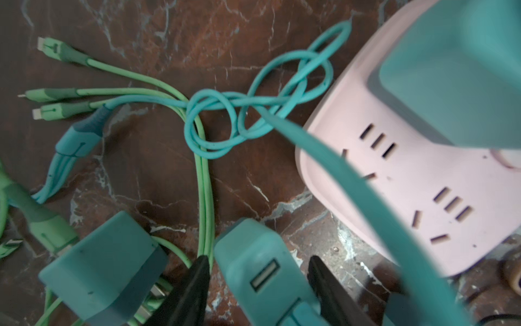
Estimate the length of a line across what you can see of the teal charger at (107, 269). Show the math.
Real size ≈ 4.5 cm
Edge pixels: (79, 242), (141, 303)
Apparent size = √((141 - 79)² + (303 - 242)²) = 87 px
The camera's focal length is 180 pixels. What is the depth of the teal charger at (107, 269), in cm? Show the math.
Distance = focal length · real size / apparent size = 180 · 4.5 / 87 = 9.3 cm
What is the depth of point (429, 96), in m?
0.057
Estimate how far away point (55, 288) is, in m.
0.089
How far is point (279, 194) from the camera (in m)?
0.119
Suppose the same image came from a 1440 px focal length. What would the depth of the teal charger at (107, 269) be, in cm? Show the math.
Distance = focal length · real size / apparent size = 1440 · 4.5 / 87 = 74.5 cm
